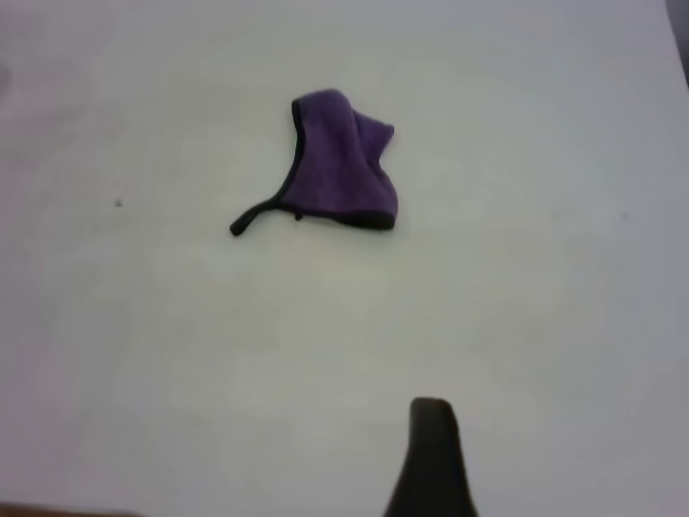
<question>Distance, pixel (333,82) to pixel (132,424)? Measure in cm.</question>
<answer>About 36.8 cm.</answer>
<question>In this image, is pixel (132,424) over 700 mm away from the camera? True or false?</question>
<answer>False.</answer>
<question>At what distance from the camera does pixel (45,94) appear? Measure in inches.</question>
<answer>About 24.7 in.</answer>
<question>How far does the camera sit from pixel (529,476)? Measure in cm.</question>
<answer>About 45.5 cm.</answer>
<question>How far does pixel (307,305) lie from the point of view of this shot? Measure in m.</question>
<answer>About 0.519 m.</answer>
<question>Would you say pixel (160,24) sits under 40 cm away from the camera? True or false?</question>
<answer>False.</answer>
